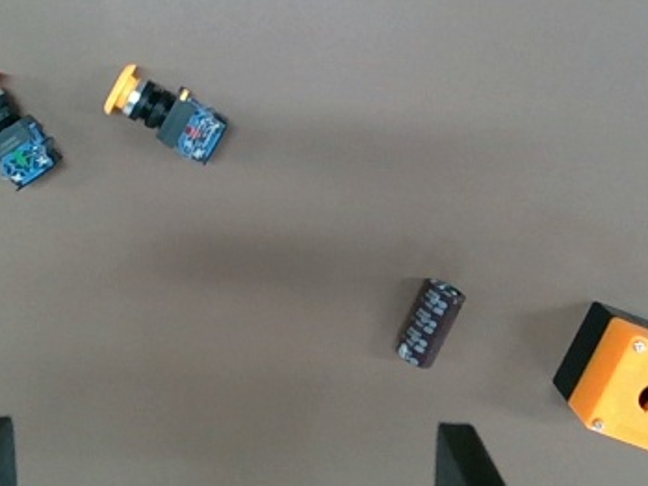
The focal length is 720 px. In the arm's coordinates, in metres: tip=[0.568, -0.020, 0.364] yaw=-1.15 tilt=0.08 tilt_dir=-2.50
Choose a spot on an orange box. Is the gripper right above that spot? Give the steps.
Orange box: pixel (632, 379)
Going straight down, the gripper lands at: (250, 163)
Gap right in the picture ≈ 0.266 m
Gap up in the picture ≈ -0.148 m
Picture right, in the arm's axes = (cos(yaw), sin(yaw)) = (cos(-1.15), sin(-1.15)) = (0.408, -0.913)
Picture up, in the arm's axes = (-sin(yaw), cos(yaw)) = (0.913, 0.408)
Move = gap right × picture right + gap up × picture up = 0.266 × (0.408, -0.913) + (-0.148) × (0.913, 0.408) = (-0.027, -0.303) m
New position = tip + move = (0.568, -0.020) + (-0.027, -0.303) = (0.541, -0.323) m
Length of the move = √((-0.027)² + (-0.303)²) = 0.304 m
Lined up (within 0.02 m)? 0.304 ≥ 0.02, so no
